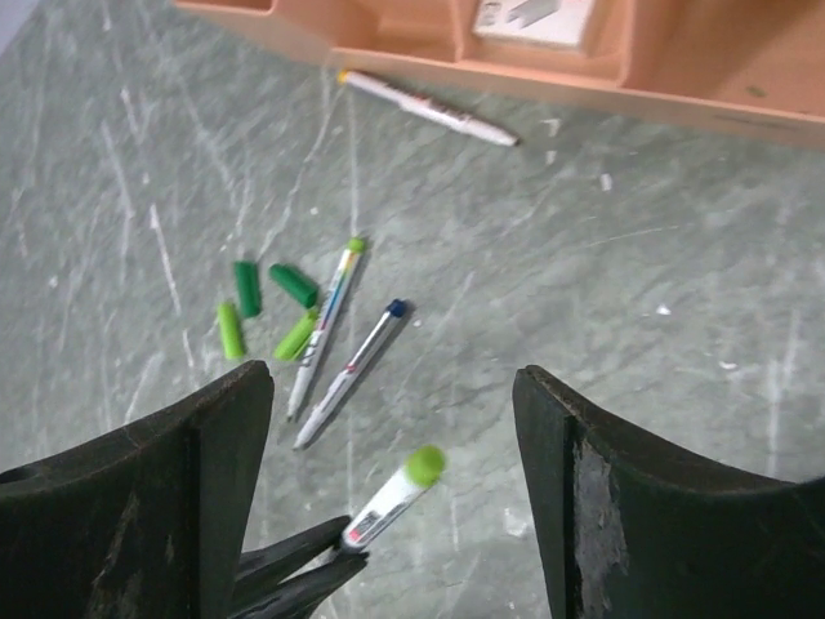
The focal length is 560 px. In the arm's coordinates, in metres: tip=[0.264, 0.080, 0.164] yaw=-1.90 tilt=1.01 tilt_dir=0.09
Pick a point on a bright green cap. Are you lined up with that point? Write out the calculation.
Bright green cap: at (424, 467)
Spot straight below the gripper: (573, 346)
Gap right in the image ≈ 0.004 m
Gap up in the image ≈ -0.026 m
Image right, in the arm's axes = (cos(yaw), sin(yaw)) = (cos(-1.90), sin(-1.90)) = (-0.323, -0.946)
Image up, in the arm's axes = (-sin(yaw), cos(yaw)) = (0.946, -0.323)
Move = gap right * image right + gap up * image up = 0.004 * (-0.323, -0.946) + (-0.026) * (0.946, -0.323) = (-0.026, 0.005) m
New position = tip + move = (0.264, 0.080) + (-0.026, 0.005) = (0.238, 0.085) m
Distance to move = sqrt((-0.026)^2 + 0.005^2) = 0.026 m
Lined up (within 0.02 m)? 0.026 >= 0.02, so no
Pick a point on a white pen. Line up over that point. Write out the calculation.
White pen: at (417, 103)
Spot straight below the gripper: (573, 346)
Gap right in the image ≈ -0.085 m
Gap up in the image ≈ 0.136 m
Image right, in the arm's axes = (cos(yaw), sin(yaw)) = (cos(-1.90), sin(-1.90)) = (-0.323, -0.946)
Image up, in the arm's axes = (-sin(yaw), cos(yaw)) = (0.946, -0.323)
Move = gap right * image right + gap up * image up = -0.085 * (-0.323, -0.946) + 0.136 * (0.946, -0.323) = (0.156, 0.036) m
New position = tip + move = (0.264, 0.080) + (0.156, 0.036) = (0.420, 0.116) m
Distance to move = sqrt(0.156^2 + 0.036^2) = 0.160 m
Lined up before moving (within 0.02 m)? 0.160 >= 0.02, so no
